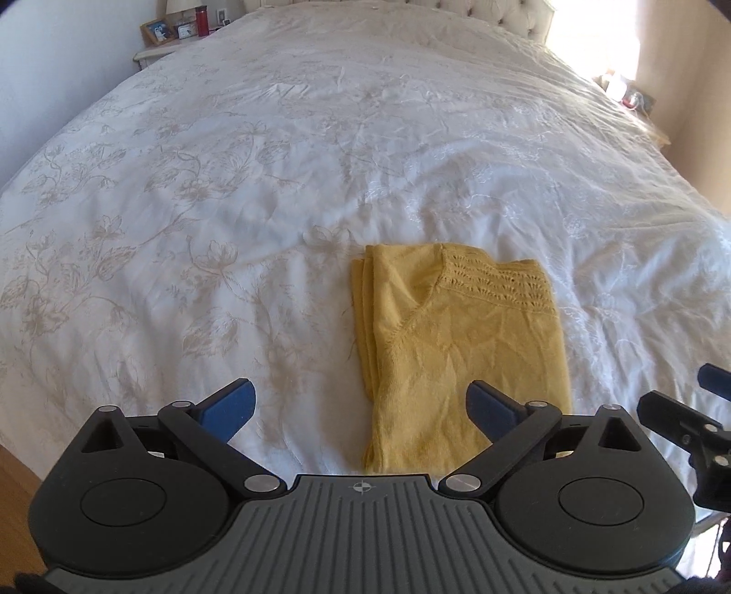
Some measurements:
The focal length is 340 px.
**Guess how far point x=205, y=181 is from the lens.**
0.420 meters.

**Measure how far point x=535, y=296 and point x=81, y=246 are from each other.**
0.569 meters.

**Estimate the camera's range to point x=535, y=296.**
0.336 meters.

